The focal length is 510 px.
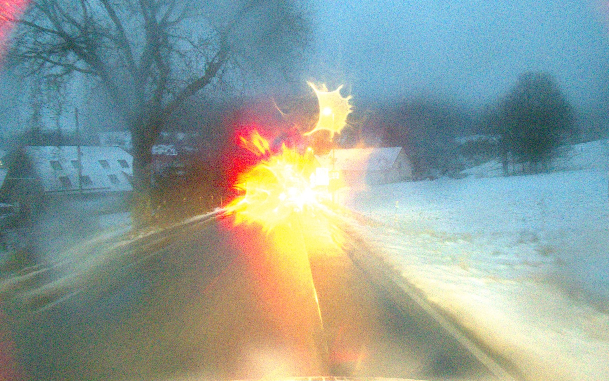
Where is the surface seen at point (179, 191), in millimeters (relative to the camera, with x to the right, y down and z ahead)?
(-8782, 297, 34556)

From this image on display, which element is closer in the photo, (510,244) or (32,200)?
(510,244)

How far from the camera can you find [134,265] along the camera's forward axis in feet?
32.3

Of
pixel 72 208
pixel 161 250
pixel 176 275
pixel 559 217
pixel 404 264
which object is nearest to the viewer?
pixel 176 275

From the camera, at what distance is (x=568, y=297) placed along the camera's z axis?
702 cm

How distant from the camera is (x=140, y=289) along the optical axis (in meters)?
7.39

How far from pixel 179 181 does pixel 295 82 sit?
15.3 metres

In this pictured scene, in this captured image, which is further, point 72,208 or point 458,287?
point 72,208

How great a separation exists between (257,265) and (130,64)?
732 inches

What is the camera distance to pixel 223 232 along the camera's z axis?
1638cm

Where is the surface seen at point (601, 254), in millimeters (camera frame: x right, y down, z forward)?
(6136, 1348, 10766)

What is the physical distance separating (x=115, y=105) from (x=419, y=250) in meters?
17.4

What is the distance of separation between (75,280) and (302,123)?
137 ft

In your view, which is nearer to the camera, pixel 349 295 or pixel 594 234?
pixel 349 295

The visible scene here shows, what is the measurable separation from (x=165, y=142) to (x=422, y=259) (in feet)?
57.1

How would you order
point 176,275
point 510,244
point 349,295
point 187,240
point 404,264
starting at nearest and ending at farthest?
point 349,295 < point 176,275 < point 404,264 < point 510,244 < point 187,240

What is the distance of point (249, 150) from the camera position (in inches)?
2771

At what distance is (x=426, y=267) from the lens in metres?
8.84

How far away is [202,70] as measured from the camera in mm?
27052

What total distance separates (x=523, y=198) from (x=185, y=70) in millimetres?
24051

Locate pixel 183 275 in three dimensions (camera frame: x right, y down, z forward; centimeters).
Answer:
(-211, 140, 853)

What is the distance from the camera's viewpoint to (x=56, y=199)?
77076 mm

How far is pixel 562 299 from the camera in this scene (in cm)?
684
